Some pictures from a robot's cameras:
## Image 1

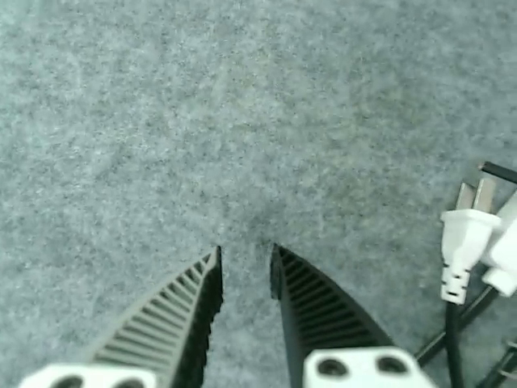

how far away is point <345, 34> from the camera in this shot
It's roughly 163 millimeters from the lens.

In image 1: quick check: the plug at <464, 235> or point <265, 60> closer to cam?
The plug at <464, 235> is nearer.

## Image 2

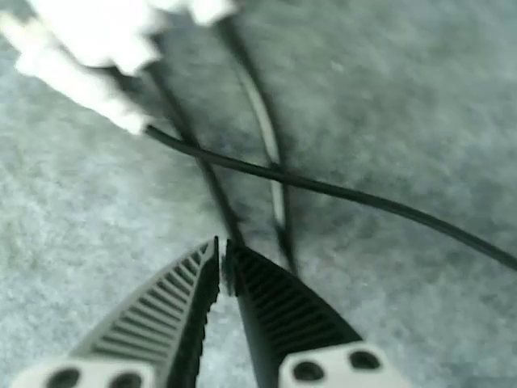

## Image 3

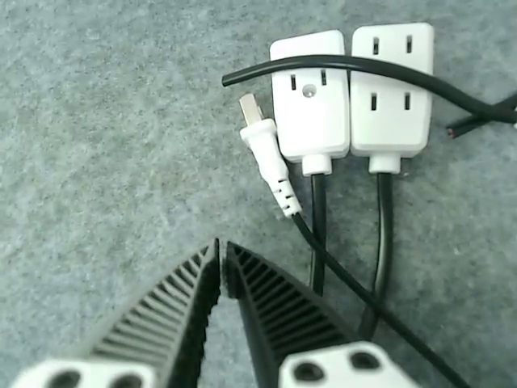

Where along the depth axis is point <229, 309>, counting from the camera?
It's roughly 140 millimeters from the lens.

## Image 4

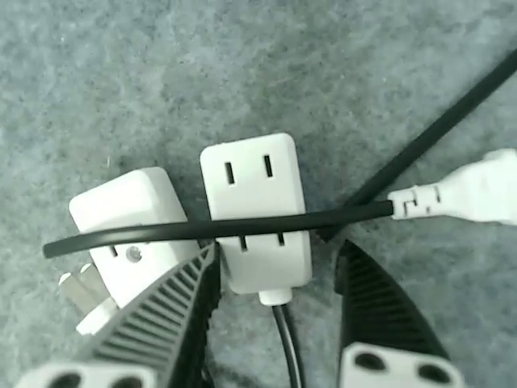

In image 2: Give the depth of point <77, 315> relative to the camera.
Looks like 139 millimeters.

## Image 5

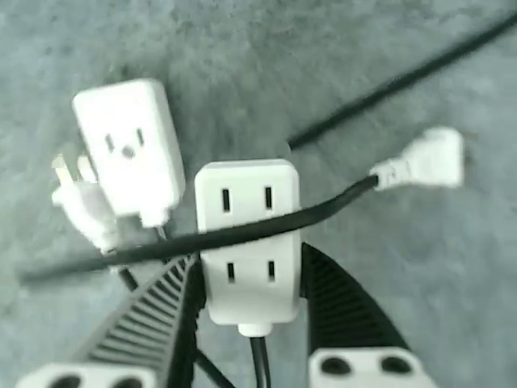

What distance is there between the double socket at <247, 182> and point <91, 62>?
Straight line: 89 millimeters.

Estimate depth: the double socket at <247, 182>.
The depth is 103 millimeters.

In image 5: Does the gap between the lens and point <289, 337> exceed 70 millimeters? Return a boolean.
True

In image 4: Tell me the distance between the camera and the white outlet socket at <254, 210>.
It's roughly 104 millimeters from the lens.

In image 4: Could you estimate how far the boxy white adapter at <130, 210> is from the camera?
Depth: 105 millimeters.

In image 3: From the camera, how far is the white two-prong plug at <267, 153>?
Roughly 133 millimeters from the viewpoint.

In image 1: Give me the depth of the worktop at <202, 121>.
156 millimeters.

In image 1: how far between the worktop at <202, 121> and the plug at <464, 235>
112 millimeters

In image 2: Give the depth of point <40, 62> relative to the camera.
Roughly 99 millimeters.

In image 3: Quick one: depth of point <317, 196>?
135 millimeters, roughly.

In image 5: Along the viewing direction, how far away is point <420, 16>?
Depth: 137 millimeters.

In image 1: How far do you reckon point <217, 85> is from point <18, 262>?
Roughly 109 millimeters.

